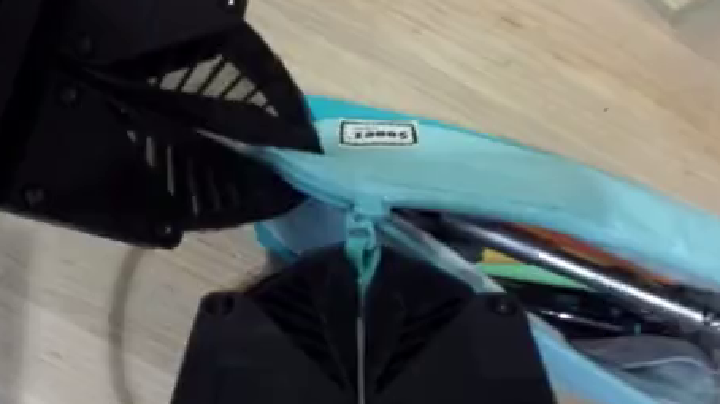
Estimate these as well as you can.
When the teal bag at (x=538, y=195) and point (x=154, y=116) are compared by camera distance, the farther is the teal bag at (x=538, y=195).
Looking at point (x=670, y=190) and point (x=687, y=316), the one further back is point (x=670, y=190).
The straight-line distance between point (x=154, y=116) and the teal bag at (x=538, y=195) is 0.135 m.
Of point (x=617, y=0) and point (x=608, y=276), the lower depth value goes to point (x=608, y=276).
